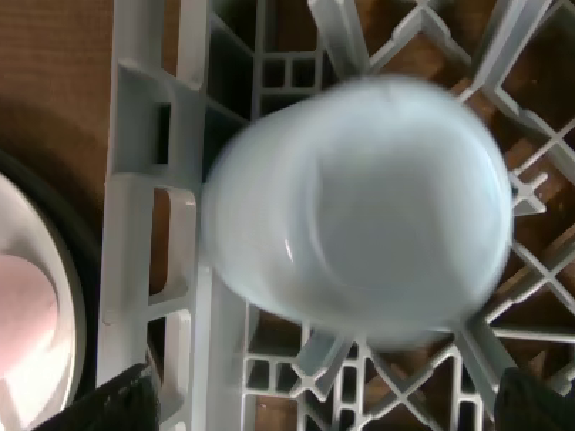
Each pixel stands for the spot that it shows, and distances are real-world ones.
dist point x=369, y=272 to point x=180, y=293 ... 0.074 m.
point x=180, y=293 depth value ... 0.156 m.
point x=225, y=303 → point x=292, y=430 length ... 0.078 m.
